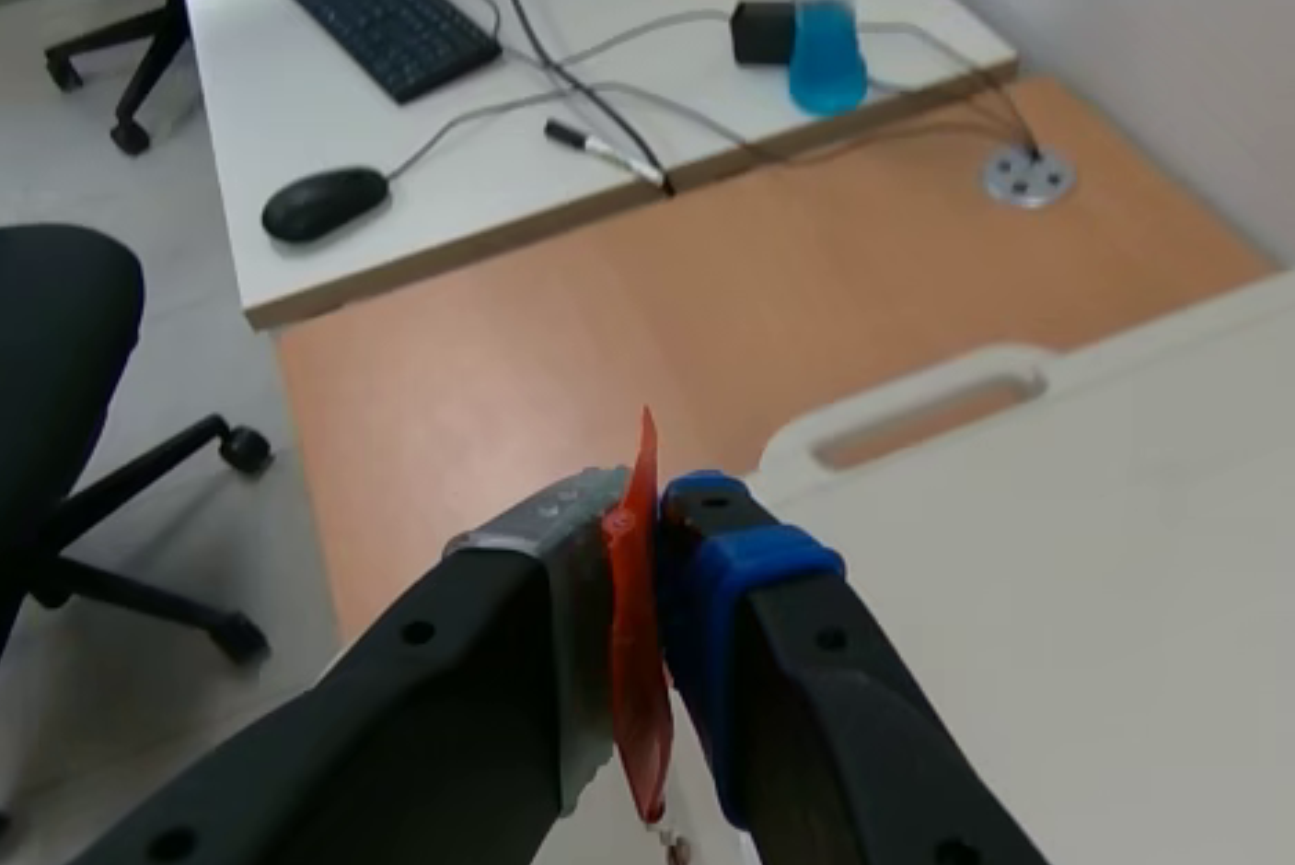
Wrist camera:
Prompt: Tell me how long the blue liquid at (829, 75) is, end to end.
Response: Approximately 4 inches

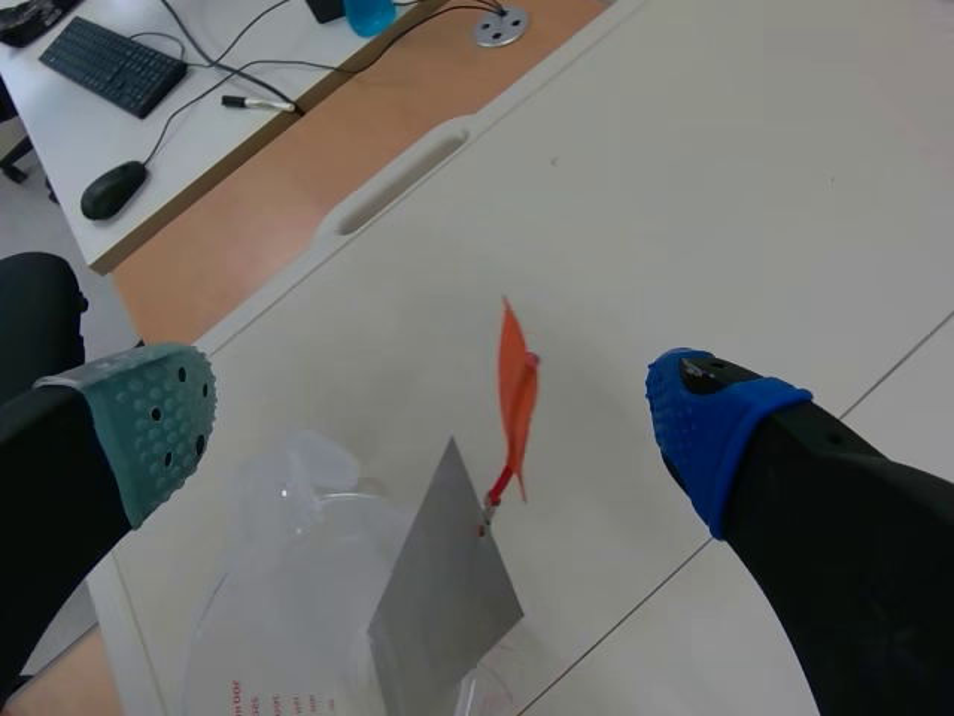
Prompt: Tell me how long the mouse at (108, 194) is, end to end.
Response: Approximately 4 inches

